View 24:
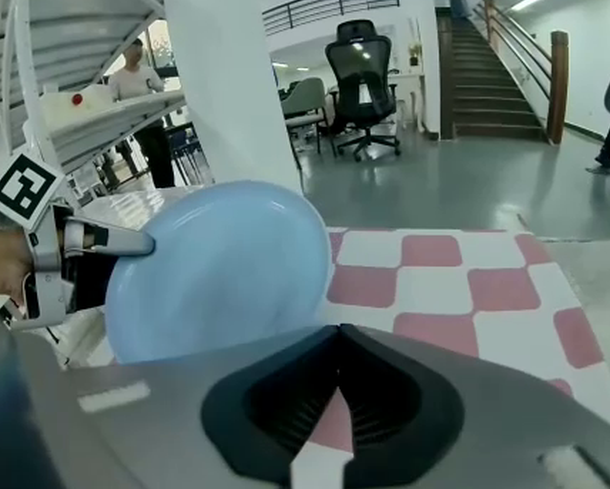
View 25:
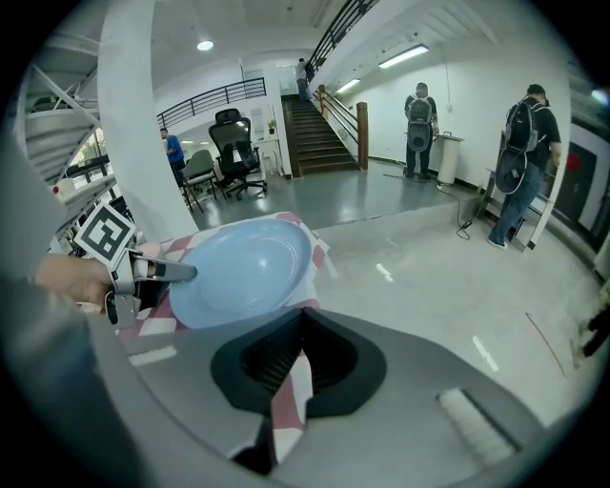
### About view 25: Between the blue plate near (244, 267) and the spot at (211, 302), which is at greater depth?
the blue plate near (244, 267)

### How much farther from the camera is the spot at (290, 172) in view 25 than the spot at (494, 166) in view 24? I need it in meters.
1.19 m

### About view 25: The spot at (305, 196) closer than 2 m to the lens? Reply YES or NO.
YES

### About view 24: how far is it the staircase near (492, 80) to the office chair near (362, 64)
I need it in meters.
2.27 m

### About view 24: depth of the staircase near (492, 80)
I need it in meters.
1.73 m

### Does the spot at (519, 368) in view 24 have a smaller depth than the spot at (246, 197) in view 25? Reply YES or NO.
YES

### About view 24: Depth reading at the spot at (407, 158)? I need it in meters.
1.62 m

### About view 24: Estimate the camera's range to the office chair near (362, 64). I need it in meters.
1.30 m

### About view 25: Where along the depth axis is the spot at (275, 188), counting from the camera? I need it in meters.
2.09 m

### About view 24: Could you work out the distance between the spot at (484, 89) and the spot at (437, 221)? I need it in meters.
2.63 m

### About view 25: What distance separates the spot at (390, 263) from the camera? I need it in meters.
0.73 m

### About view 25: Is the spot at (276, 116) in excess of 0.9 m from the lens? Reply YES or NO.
YES

